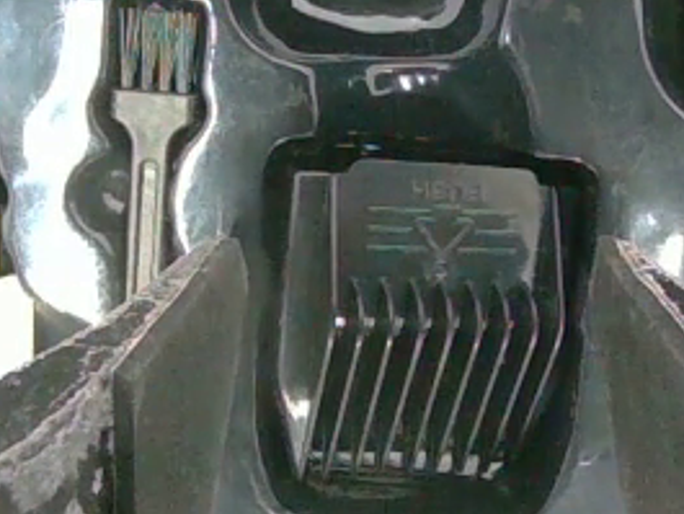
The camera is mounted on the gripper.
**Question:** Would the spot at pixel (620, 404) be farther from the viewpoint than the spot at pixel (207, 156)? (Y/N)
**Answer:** N

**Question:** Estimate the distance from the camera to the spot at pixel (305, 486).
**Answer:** 6.8 inches

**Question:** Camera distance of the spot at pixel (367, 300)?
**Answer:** 6.4 inches

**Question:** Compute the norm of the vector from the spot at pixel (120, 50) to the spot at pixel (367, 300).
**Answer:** 2.1 inches

